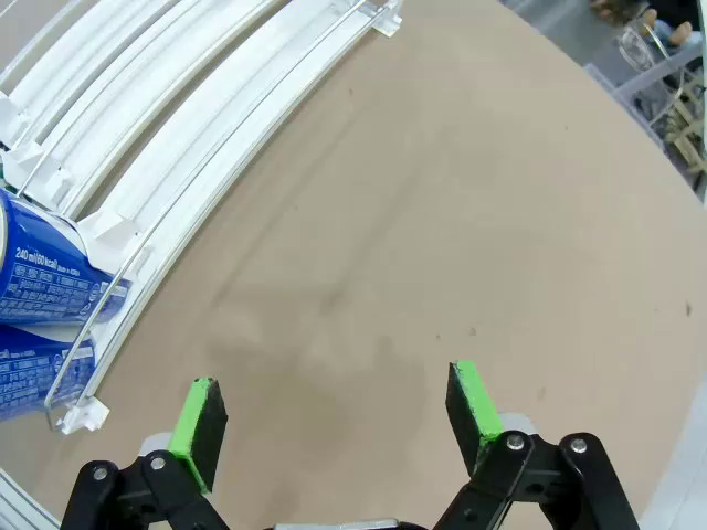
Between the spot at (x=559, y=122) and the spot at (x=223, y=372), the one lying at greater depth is the spot at (x=559, y=122).
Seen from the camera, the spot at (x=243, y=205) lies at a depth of 25 centimeters.
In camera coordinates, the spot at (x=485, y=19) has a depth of 31 centimeters.
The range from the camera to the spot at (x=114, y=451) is 21 centimeters.
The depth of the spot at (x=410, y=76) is 29 centimeters.
